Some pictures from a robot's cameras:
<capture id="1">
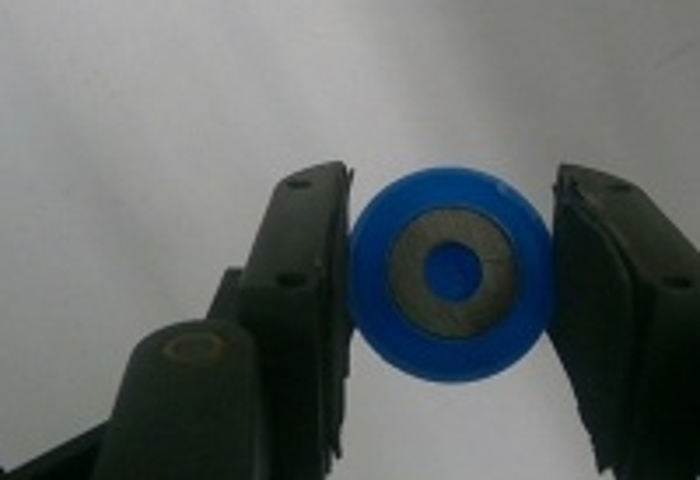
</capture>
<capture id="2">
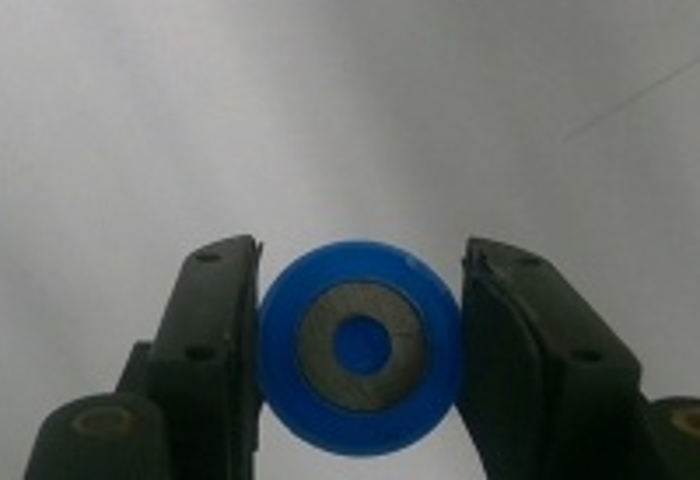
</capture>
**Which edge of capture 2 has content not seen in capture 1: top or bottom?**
Top

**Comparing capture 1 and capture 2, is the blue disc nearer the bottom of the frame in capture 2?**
Yes

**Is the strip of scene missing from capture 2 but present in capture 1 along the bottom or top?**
Bottom

